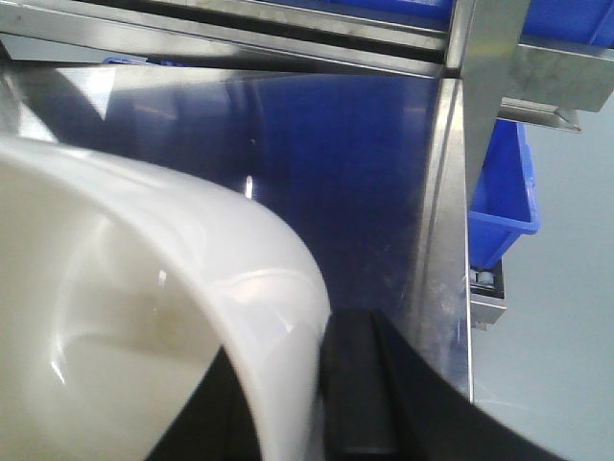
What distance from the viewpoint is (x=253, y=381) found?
0.252 ft

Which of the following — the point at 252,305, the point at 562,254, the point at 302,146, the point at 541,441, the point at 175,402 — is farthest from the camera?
the point at 562,254

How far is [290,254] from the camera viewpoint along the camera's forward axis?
121 millimetres

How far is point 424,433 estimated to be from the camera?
0.221ft

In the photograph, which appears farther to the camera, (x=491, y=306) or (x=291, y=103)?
(x=491, y=306)

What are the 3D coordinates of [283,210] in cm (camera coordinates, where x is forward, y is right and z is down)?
(40.5, -2.0, -0.4)

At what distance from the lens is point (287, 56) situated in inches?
20.27

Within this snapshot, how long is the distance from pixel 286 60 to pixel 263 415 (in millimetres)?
488

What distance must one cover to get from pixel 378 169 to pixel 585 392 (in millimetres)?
835

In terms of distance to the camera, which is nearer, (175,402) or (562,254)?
(175,402)

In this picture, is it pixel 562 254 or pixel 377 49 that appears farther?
pixel 562 254

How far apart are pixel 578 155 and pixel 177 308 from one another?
1.495m

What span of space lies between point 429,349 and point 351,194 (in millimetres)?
151

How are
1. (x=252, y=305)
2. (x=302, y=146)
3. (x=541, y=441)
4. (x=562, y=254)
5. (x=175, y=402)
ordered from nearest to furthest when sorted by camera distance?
(x=252, y=305)
(x=175, y=402)
(x=302, y=146)
(x=541, y=441)
(x=562, y=254)

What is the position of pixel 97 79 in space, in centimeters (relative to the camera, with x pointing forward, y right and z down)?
(54.9, -24.0, -15.7)

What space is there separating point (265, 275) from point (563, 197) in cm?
138.7

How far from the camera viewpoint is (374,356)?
95 mm

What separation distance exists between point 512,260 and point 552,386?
31.1 cm

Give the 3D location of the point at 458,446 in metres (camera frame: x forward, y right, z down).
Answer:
(0.064, 0.020, 0.031)

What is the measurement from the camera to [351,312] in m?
0.113

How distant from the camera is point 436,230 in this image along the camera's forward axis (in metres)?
0.373

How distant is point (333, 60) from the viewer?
516 mm

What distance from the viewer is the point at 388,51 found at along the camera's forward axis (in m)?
0.519
